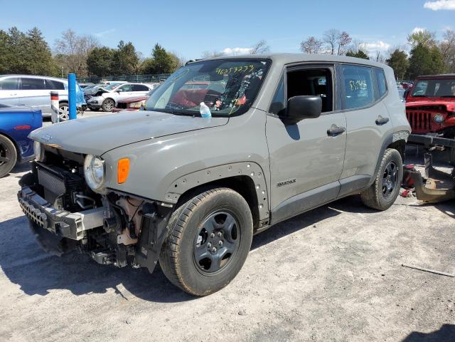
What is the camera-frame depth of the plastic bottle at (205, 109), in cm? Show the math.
Edges: (202, 101), (206, 117)
True span across the line of sight: about 14.6 cm
Span in pixels = sqrt((206 - 202)^2 + (117 - 101)^2) = 16 px
Focal length: about 380 px
Distance = focal length * true span / span in pixels = 380 * 14.6 / 16 = 346.8 cm
